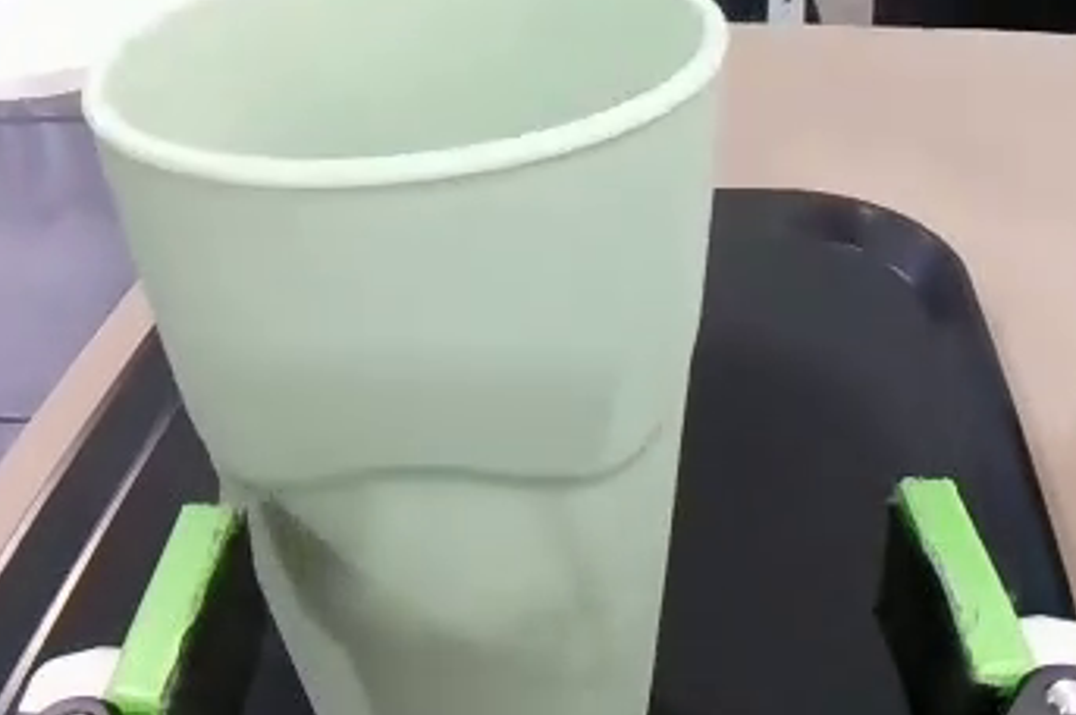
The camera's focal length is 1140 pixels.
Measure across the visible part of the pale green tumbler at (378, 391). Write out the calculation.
True size ≈ 7.1 cm
Edge pixels: (177, 373), (683, 419)
Apparent size = √((683 − 177)² + (419 − 373)²) = 508 px
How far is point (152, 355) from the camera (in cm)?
34.8
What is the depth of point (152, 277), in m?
0.133
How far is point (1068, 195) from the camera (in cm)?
44.2
